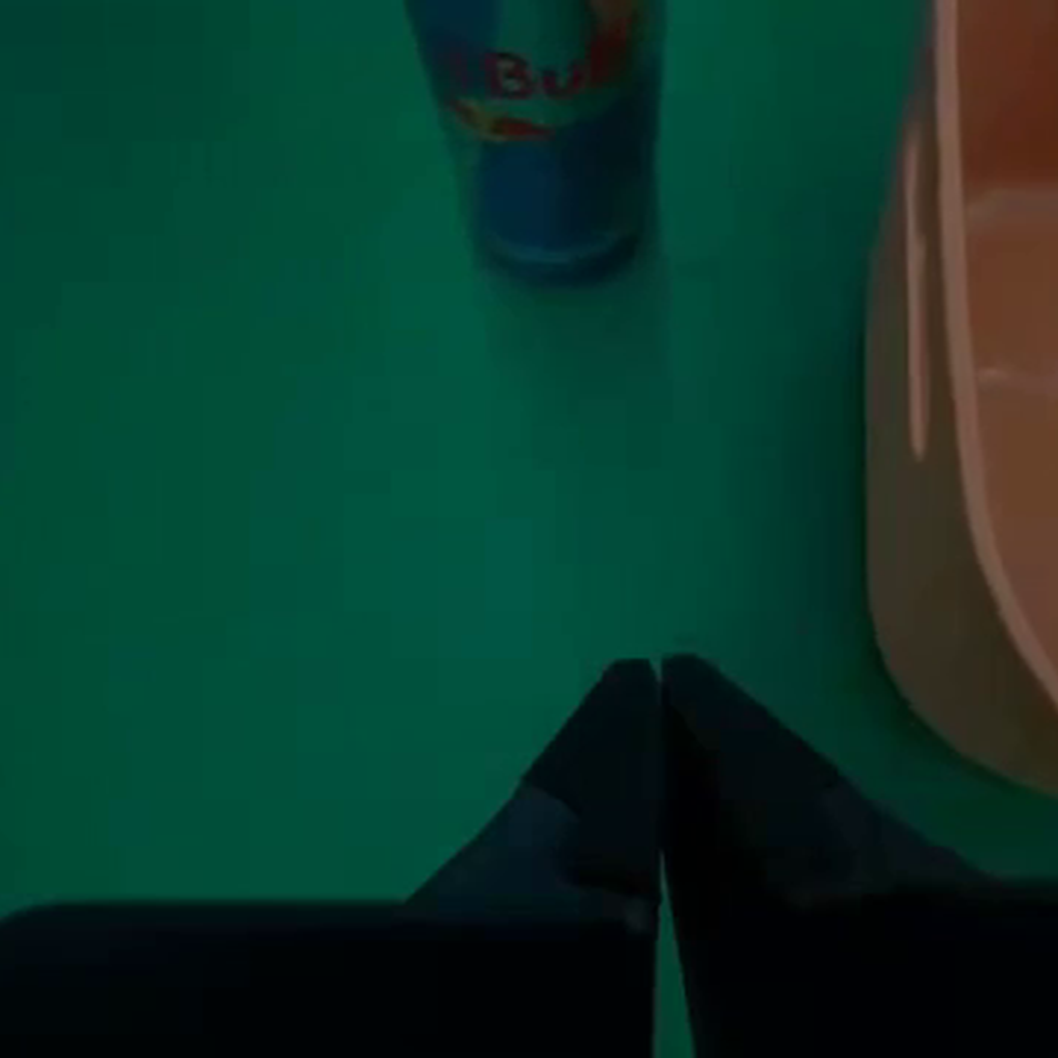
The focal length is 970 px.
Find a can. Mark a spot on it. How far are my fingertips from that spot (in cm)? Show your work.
Where the fingertips would meet: at (633, 701), depth ≈ 10.9 cm
Can: at (542, 63), depth ≈ 18.0 cm
Ahead = object depth − fingertip depth = 18.0 − 10.9 = 7.1 cm
Right of the fingertips ≈ -1.0 cm
Down from the fingertips ≈ -10.8 cm
Total distance = √(ahead² + right² + down²) = √(7.1² + (-1.0)² + (-10.8)²) = 13.0 cm
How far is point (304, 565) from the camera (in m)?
0.248
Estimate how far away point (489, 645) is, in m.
0.238
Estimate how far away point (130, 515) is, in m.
0.255
